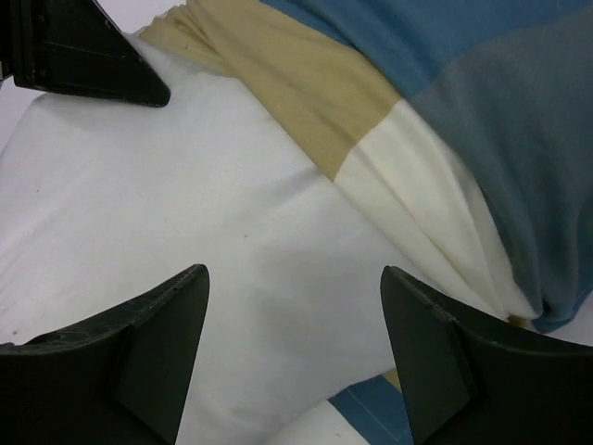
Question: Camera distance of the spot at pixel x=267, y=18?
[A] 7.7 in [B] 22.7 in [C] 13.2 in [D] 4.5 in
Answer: A

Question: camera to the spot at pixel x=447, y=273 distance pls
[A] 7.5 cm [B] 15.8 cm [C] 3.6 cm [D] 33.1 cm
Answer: B

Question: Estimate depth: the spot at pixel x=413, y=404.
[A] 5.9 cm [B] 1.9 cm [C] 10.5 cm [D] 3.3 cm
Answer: C

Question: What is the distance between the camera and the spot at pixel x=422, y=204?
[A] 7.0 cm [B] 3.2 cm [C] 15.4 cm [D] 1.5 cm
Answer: C

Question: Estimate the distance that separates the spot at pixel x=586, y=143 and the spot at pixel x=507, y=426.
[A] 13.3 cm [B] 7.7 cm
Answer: A

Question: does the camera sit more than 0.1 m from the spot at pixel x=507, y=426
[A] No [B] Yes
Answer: A

